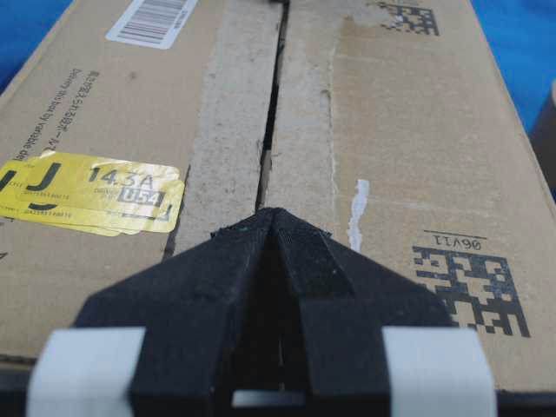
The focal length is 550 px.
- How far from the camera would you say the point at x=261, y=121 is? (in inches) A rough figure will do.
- About 8 in
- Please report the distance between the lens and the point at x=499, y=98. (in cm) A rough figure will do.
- About 24 cm
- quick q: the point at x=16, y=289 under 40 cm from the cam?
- Yes
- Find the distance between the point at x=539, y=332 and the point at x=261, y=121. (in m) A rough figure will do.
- About 0.12 m
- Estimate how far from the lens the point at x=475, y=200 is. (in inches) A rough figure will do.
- About 7 in
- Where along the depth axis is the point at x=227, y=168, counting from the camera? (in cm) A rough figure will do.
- About 19 cm
